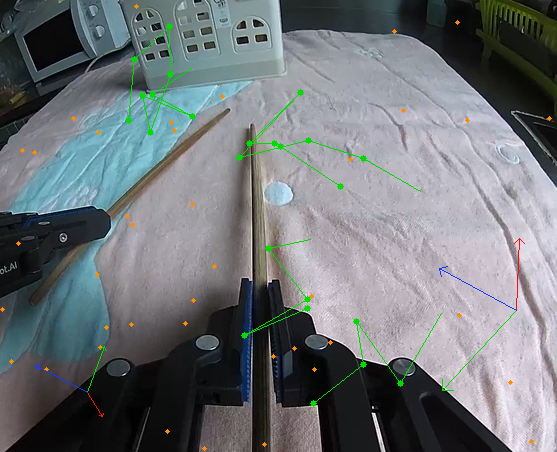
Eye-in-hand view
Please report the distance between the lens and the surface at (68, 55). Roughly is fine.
24 in
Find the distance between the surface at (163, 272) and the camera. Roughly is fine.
6 in
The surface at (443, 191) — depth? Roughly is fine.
7 in
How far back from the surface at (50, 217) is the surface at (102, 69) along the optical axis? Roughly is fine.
14 in
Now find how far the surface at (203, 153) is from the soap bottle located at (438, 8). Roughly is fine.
38 in
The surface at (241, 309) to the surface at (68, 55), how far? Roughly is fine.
40 in
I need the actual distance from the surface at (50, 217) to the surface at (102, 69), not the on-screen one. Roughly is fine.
23 in
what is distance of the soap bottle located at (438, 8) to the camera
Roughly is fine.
25 in
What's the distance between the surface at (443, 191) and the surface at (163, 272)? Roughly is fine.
8 in
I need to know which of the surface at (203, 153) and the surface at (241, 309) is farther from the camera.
The surface at (203, 153)
